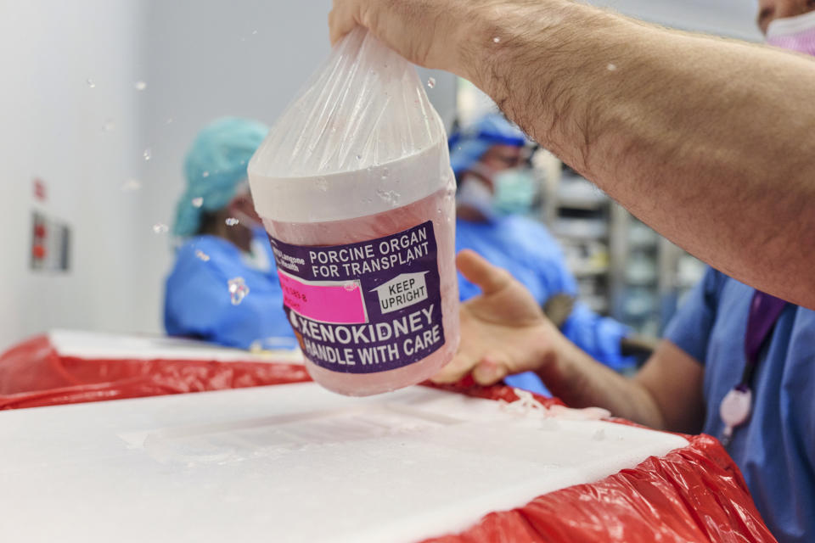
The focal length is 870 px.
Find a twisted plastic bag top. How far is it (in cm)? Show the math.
Location: (351, 115)
Opposite edges: (250, 168), (419, 81)
Size in pixels = √((419 - 250)² + (168 - 81)²) = 190 px
Physical size ≈ 13.7 cm
Depth = focal length × physical size / size in pixels = 870 × 13.7 / 190 = 62.7 cm
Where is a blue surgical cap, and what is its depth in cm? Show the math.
Location: (216, 168)
Opposite edges: (177, 235), (245, 119)
Size in pixels = √((245 - 177)² + (235 - 119)²) = 134 px
Physical size ≈ 27.0 cm
Depth = focal length × physical size / size in pixels = 870 × 27.0 / 134 = 175.3 cm
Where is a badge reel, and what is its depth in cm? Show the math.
Location: (734, 411)
Opposite edges: (722, 444), (744, 385)
Size in pixels = √((744 - 722)² + (444 - 385)²) = 63 px
Physical size ≈ 5.9 cm
Depth = focal length × physical size / size in pixels = 870 × 5.9 / 63 = 81.5 cm
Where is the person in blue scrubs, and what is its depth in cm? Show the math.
Location: (521, 238)
Opposite edges: (463, 131), (615, 368)
Size in pixels = √((615 - 463)² + (368 - 131)²) = 282 px
Physical size ≈ 66.9 cm
Depth = focal length × physical size / size in pixels = 870 × 66.9 / 282 = 206.4 cm
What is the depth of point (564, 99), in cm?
54.6
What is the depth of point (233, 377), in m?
0.861
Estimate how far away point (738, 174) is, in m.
0.500
